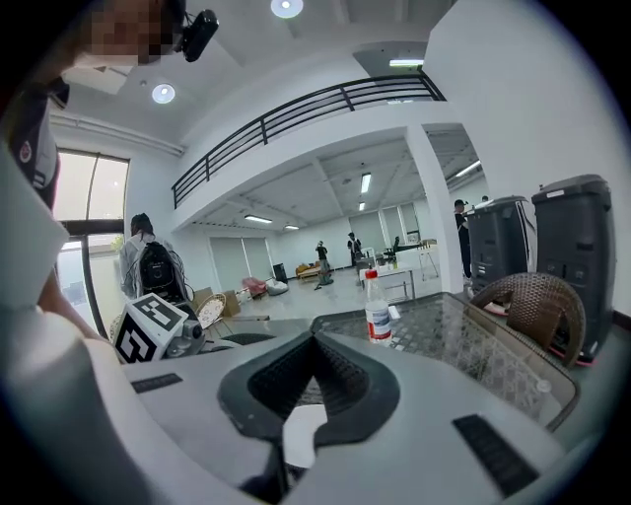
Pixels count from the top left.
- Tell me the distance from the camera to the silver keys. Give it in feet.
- The camera can't see the silver keys from here.
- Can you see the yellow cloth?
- no
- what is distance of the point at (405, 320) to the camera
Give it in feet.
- It's 1.5 ft away.
